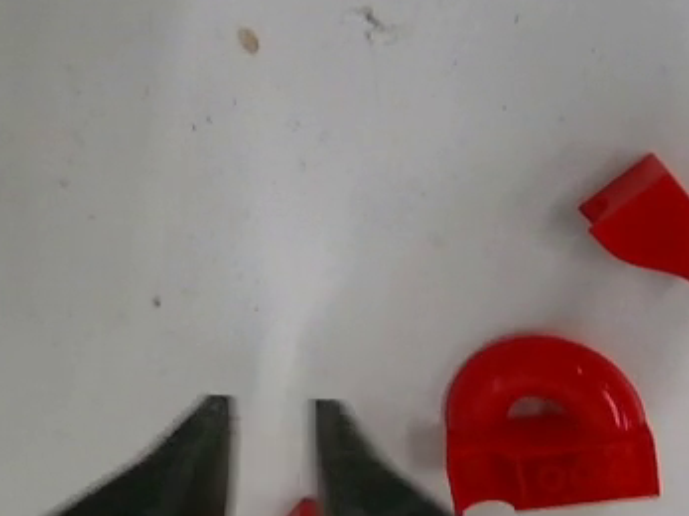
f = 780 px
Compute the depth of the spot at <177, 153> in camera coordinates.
18.5 centimeters.

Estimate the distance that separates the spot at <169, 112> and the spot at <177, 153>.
1.0 centimeters.

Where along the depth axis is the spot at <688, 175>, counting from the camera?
17.4 centimeters.

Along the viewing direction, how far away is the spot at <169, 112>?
18.1 centimeters.

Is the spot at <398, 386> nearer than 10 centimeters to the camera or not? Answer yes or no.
No.

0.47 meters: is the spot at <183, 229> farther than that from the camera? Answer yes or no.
No.

